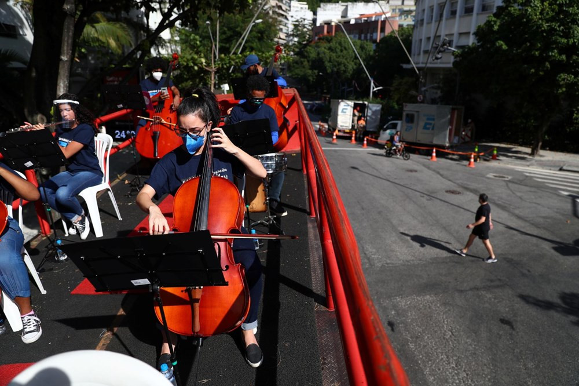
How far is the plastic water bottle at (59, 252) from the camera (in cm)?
435.2
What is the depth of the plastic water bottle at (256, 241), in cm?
418.0
